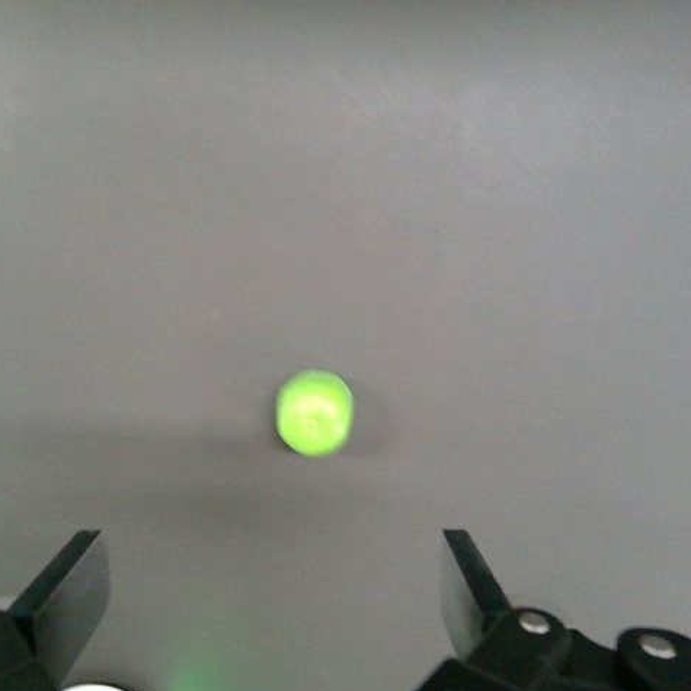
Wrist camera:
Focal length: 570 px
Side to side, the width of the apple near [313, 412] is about 0.070 m.
